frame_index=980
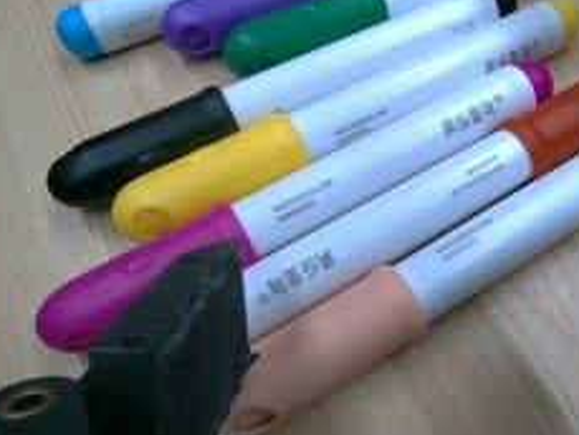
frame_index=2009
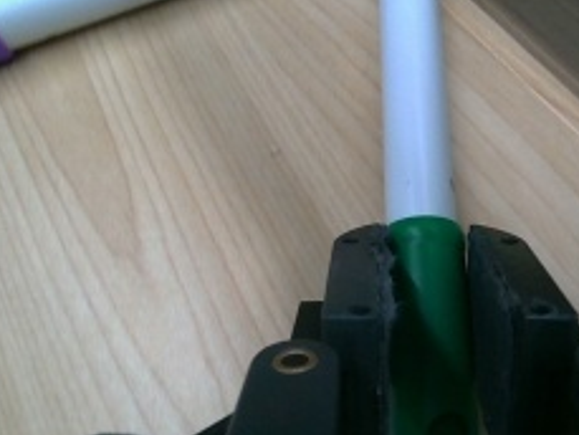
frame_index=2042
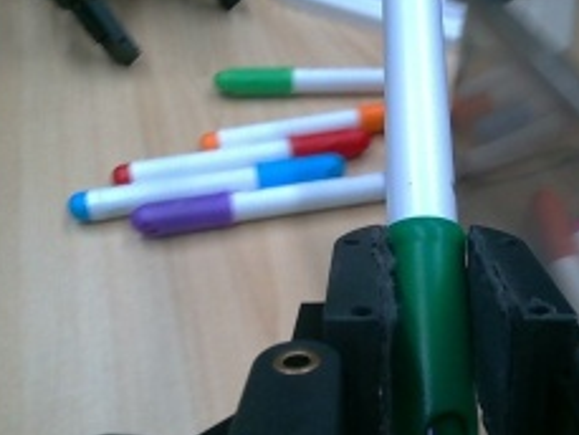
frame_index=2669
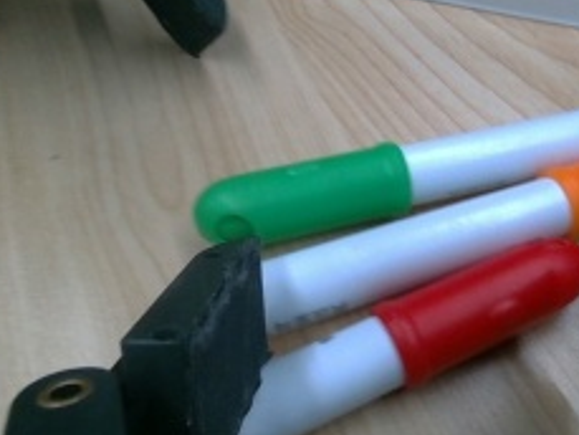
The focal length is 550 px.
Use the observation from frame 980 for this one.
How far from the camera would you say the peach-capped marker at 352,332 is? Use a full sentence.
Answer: The estimated depth of the peach-capped marker at 352,332 from the camera is 0.110 m.
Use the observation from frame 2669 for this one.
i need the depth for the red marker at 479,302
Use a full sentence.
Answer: The z-distance from the camera to the red marker at 479,302 is 0.102 m.
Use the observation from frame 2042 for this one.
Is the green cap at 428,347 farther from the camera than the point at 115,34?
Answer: No.
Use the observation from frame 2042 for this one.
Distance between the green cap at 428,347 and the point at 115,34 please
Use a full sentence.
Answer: The distance of the green cap at 428,347 from the point at 115,34 is about 0.314 m.
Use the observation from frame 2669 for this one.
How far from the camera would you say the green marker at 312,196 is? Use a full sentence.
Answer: Measured from the camera, the green marker at 312,196 is 0.119 m away.
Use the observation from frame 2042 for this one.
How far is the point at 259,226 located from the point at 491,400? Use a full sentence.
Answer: The distance of the point at 259,226 from the point at 491,400 is about 0.213 m.
